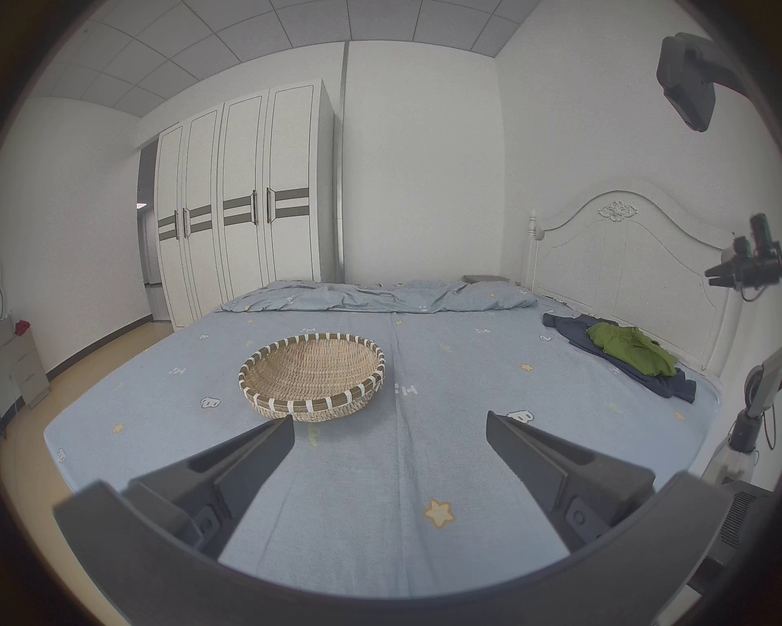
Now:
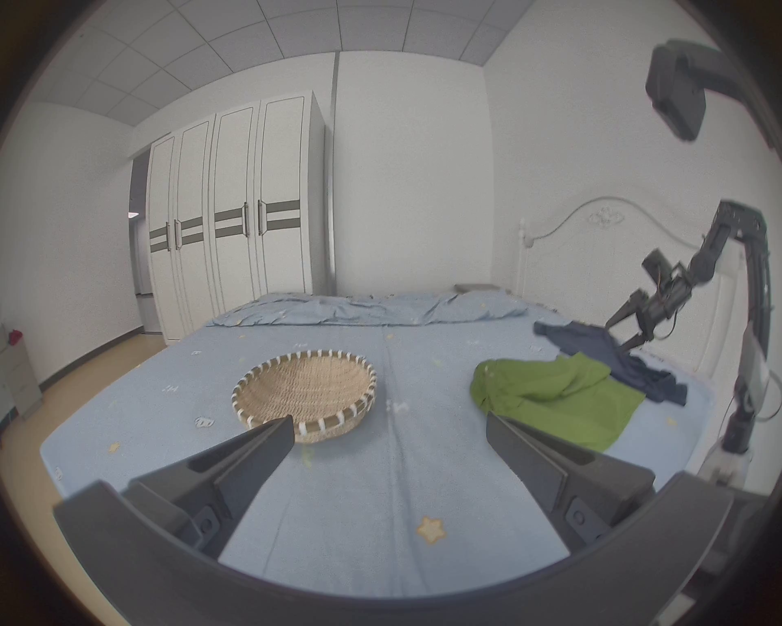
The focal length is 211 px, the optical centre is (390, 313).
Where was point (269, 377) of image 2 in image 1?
[277, 358]
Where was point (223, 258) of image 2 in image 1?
[232, 246]
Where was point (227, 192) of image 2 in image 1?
[235, 180]
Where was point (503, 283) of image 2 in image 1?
[512, 276]
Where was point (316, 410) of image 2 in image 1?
[323, 391]
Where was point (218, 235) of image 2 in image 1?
[226, 223]
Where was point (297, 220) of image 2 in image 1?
[306, 208]
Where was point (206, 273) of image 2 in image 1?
[214, 260]
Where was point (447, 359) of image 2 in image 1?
[456, 346]
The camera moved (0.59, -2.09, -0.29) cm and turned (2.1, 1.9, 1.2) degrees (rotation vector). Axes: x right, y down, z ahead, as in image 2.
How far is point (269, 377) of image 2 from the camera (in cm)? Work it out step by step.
Same point in image 1: (277, 358)
Lens distortion: too large to triangulate
Estimated depth ≈ 43.3 cm
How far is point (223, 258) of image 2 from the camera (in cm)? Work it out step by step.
Same point in image 1: (232, 246)
Lens distortion: too large to triangulate
Estimated depth ≈ 125.9 cm
